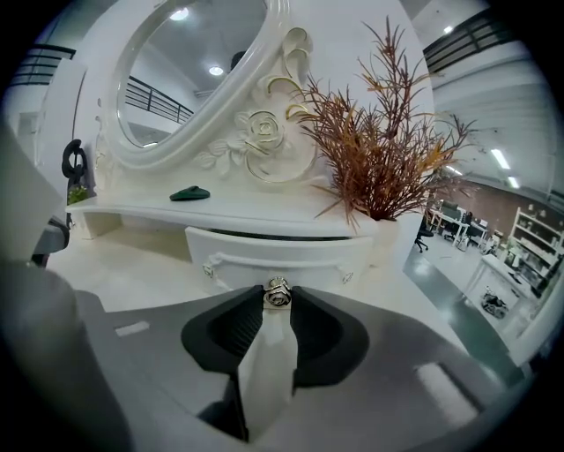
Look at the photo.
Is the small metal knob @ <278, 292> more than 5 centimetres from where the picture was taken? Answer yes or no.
Yes.
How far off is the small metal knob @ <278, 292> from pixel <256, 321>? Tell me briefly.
approx 3.0 centimetres
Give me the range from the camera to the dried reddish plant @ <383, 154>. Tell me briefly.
12.0 centimetres.
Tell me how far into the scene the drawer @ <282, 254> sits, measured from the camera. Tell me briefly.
11.1 centimetres.
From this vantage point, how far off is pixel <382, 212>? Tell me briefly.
Estimated at 15.3 centimetres.
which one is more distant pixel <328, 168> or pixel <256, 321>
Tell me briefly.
I'd go with pixel <328, 168>.
